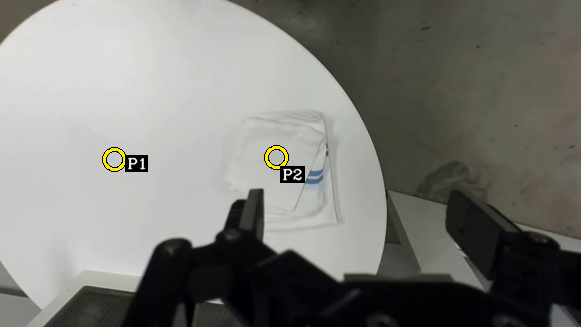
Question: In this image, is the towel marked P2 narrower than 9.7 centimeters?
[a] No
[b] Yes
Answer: a

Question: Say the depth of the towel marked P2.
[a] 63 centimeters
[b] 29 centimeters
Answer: a

